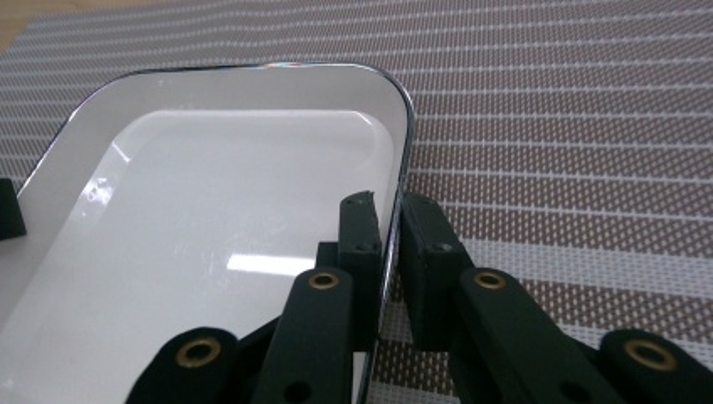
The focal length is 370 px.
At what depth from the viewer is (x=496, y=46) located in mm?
156

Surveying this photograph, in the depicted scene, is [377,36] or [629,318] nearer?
[629,318]

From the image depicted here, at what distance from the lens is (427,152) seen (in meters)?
0.139

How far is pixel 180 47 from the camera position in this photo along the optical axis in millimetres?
214

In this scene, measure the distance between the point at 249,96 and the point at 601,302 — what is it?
15.2 centimetres

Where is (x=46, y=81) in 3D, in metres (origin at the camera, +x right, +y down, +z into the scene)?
(-0.198, -0.077, 0.233)

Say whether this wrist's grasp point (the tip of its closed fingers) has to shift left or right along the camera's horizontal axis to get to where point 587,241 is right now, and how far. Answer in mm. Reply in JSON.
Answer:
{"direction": "right", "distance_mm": 61}

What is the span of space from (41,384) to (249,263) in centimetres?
7.5

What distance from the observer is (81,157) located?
16.1cm

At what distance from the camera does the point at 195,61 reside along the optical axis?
0.670 feet

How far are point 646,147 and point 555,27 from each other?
66 millimetres

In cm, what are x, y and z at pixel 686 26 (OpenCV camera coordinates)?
(12.5, -6.6, 13.8)

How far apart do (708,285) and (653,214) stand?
0.022 meters

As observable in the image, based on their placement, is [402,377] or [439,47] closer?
[402,377]

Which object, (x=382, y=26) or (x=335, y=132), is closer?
(x=335, y=132)

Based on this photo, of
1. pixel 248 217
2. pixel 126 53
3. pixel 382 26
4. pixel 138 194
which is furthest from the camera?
pixel 126 53

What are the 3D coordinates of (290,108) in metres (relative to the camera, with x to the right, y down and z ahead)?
(-0.029, -0.041, 0.161)

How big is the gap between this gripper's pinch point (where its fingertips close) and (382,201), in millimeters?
8

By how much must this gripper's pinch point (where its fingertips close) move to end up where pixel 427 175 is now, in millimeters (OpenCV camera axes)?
(17, -16, 21)

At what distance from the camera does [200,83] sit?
16.4 centimetres

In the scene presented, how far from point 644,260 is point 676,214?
1.8 cm

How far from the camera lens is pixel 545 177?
0.402 ft

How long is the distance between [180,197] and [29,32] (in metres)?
0.247

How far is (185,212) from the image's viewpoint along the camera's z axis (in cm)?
14.5

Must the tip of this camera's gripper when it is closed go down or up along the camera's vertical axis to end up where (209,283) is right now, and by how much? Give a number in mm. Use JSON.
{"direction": "down", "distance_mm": 21}

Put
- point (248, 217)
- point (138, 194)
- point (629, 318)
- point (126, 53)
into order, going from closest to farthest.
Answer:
1. point (629, 318)
2. point (248, 217)
3. point (138, 194)
4. point (126, 53)

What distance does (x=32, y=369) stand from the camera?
12.0 cm
